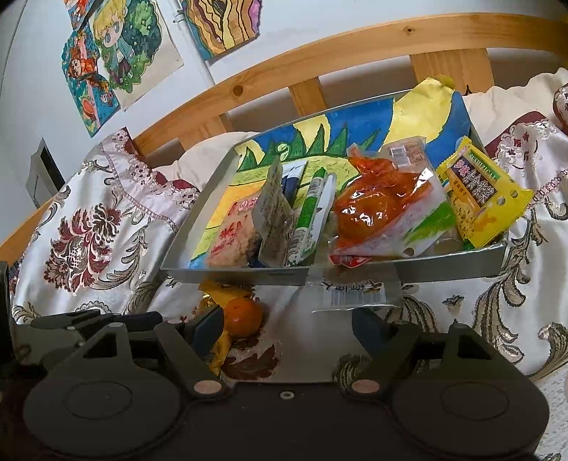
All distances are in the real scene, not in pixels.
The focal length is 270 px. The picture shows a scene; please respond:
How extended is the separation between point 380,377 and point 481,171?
0.165 metres

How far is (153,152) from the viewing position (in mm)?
564

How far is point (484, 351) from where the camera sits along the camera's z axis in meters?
0.059

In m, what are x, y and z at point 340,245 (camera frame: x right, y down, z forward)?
(0.035, 0.009, 0.162)

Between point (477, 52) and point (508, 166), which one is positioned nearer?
point (508, 166)

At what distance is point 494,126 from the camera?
0.196 meters

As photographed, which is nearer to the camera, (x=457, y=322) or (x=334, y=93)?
(x=457, y=322)

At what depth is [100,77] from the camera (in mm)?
543

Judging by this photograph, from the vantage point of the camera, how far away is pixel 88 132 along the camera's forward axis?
69.7cm

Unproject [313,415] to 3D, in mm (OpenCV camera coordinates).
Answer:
(6, 38, 46)

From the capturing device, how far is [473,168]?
15.7cm

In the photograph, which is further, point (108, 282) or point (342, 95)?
point (342, 95)

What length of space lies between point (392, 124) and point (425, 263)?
230mm

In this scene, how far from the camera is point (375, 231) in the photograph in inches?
5.73

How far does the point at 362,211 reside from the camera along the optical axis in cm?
14.7

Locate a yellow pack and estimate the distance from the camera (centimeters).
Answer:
(481,191), 13.9 centimeters

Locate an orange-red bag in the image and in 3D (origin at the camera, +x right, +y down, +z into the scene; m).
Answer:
[378, 208], at (0.052, -0.012, 0.142)

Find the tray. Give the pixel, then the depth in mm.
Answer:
(248,275), 233 mm

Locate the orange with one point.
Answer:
[244, 317]

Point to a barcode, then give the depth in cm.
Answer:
(353, 295), 13.7 cm

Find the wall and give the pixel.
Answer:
[158,96]

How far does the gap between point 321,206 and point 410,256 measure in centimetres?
9.5

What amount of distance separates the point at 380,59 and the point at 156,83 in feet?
1.626
